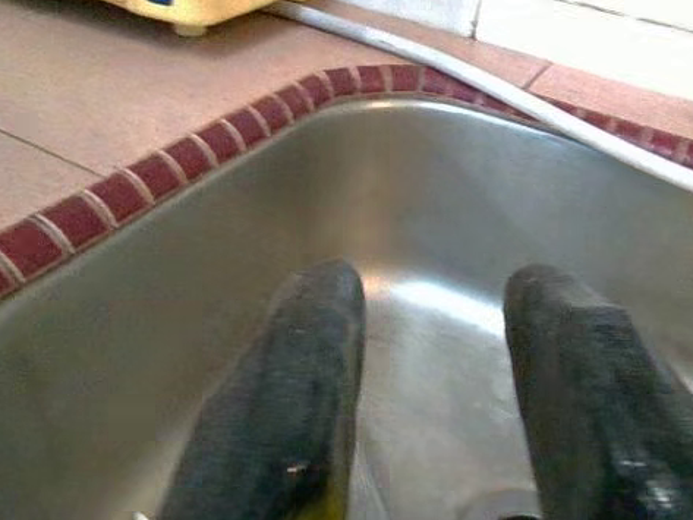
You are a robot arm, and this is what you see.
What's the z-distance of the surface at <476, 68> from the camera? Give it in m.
0.324 meters.

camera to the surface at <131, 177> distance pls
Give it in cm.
23.2 centimeters.

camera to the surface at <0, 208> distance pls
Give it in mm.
210 millimeters.

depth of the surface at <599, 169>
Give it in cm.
29.7 centimeters.

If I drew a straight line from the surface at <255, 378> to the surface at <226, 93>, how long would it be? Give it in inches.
10.0 inches.

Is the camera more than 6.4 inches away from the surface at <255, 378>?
No.

